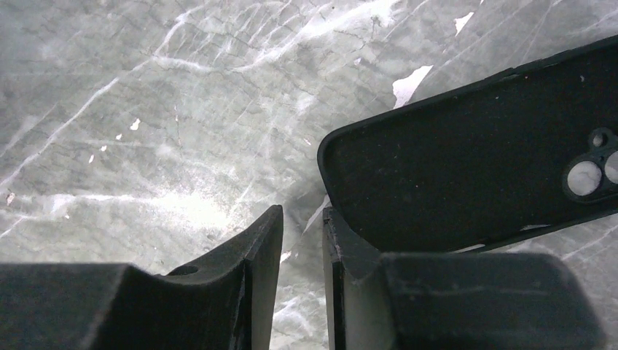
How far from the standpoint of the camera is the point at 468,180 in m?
0.151

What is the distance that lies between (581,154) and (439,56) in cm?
8.1

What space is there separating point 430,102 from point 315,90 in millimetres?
54

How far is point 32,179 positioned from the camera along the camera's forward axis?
16.6 cm

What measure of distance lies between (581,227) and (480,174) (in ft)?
0.193

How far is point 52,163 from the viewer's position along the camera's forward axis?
6.48 inches

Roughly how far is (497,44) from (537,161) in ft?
0.191

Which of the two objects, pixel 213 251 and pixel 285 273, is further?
pixel 285 273

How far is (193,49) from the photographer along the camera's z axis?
0.152 metres

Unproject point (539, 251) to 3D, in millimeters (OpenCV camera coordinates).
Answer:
(113, 39, 158)

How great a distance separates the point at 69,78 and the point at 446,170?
192 mm

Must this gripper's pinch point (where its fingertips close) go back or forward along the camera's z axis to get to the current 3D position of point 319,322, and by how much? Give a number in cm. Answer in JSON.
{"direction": "forward", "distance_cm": 2.0}

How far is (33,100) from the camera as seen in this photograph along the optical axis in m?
0.160

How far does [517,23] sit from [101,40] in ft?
0.649

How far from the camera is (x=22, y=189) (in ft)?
0.549

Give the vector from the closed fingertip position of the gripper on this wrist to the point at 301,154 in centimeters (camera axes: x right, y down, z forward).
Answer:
(-0.1, -2.8, 0.8)

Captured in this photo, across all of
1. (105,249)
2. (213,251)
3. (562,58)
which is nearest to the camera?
(213,251)

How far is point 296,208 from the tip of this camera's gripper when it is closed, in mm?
12

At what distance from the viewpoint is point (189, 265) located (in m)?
0.078

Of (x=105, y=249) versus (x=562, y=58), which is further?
(x=105, y=249)

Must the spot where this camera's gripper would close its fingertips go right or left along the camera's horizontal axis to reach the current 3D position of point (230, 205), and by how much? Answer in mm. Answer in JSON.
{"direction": "left", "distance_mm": 38}

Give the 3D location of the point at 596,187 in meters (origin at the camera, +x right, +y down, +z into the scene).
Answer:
(0.136, 0.006, 0.151)

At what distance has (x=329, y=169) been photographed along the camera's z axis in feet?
0.506

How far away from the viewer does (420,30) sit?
146 mm

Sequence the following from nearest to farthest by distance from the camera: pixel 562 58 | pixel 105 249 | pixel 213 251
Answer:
pixel 213 251, pixel 562 58, pixel 105 249

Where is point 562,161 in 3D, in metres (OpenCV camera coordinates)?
(0.117, -0.006, 0.148)

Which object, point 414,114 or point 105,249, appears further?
point 105,249
